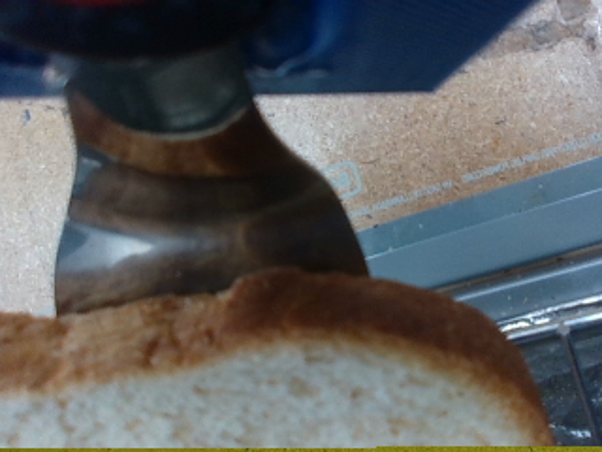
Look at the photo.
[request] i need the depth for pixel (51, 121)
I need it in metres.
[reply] 0.271 metres
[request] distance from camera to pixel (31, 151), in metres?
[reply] 0.274 metres
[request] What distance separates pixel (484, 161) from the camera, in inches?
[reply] 9.0 inches
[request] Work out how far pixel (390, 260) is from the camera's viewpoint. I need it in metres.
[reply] 0.169 metres
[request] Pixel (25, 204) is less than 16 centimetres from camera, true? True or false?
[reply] false
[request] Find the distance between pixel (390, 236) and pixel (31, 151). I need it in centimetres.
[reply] 19.1 centimetres
